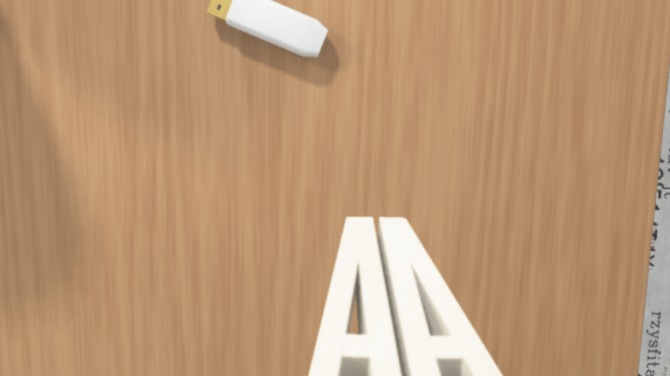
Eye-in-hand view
* **the plug left or right of hand:** Left.
* **measured fingertip distance to point (106, 232):** 0.190 meters.
* **fingertip approach distance the plug:** 0.156 meters.
* **end effector to point (15, 102) axial:** 0.147 meters.
